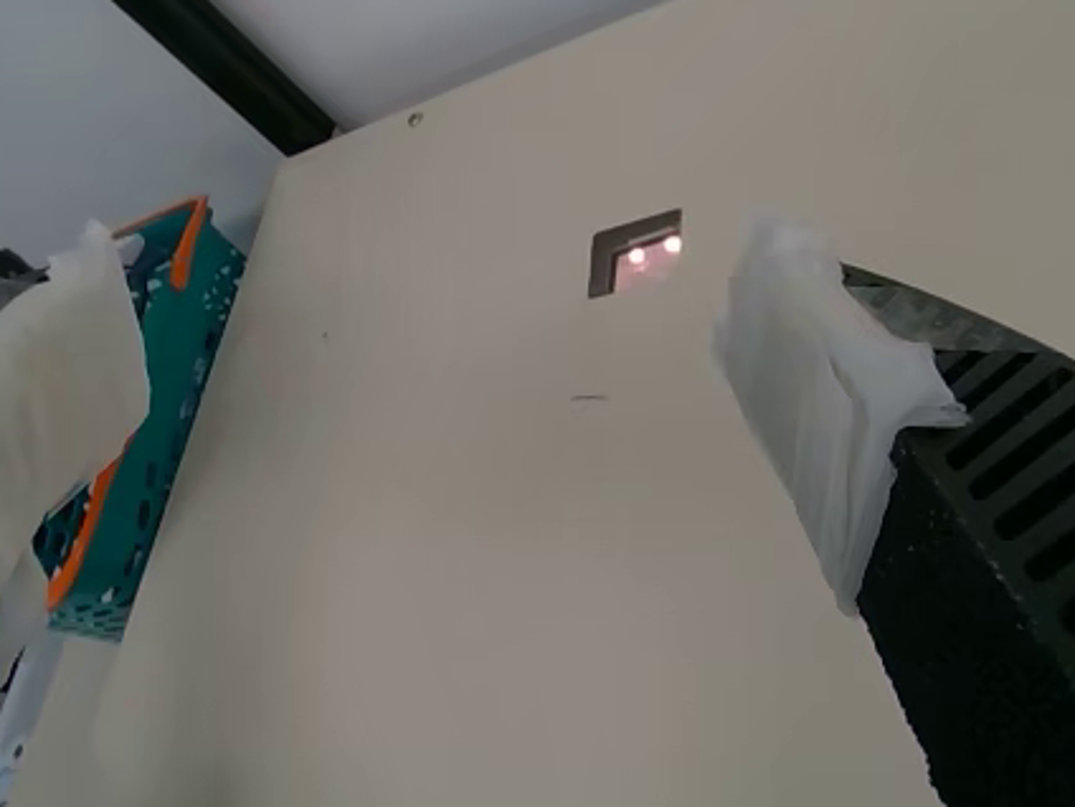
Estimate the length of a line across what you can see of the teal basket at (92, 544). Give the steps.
Actual span: about 36.4 cm
Edge pixels: (76, 631), (196, 201)
Span in the image = sqrt((196 - 76)^2 + (631 - 201)^2) = 446 px
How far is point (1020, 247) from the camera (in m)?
0.465
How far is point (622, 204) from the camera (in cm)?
63.6
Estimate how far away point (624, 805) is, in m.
0.439
